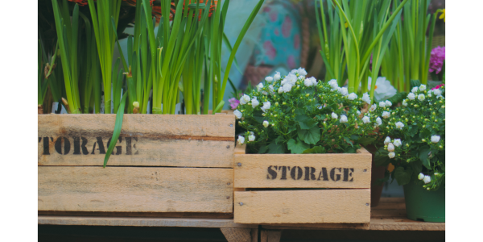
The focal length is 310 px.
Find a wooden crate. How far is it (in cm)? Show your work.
Location: (135, 164)
Endpoints: (37, 164), (232, 163)
Span in the image = √((232 − 37)² + (164 − 163)²) = 195 px
True span ≈ 34.7 cm
Distance = focal length × true span ÷ span in the image = 310 × 34.7 ÷ 195 = 55.2 cm
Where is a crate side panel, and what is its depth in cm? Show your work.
Location: (134, 189)
Endpoints: (37, 189), (232, 190)
Span in the image = √((232 − 37)² + (190 − 189)²) = 195 px
True span ≈ 34.7 cm
Distance = focal length × true span ÷ span in the image = 310 × 34.7 ÷ 195 = 55.2 cm
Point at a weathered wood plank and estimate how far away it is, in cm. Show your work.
Location: (137, 140)
Endpoints: (37, 140), (233, 140)
Span in the image = 233 − 37 = 196 px
True span ≈ 34.9 cm
Distance = focal length × true span ÷ span in the image = 310 × 34.9 ÷ 196 = 55.2 cm
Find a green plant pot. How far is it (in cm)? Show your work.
Location: (425, 203)
Endpoints: (404, 193), (445, 214)
Span in the image = √((445 − 404)² + (214 − 193)²) = 46 px
True span ≈ 8.4 cm
Distance = focal length × true span ÷ span in the image = 310 × 8.4 ÷ 46 = 56.6 cm
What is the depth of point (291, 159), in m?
0.518
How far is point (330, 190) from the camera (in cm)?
51.9
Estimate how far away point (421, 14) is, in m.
0.676
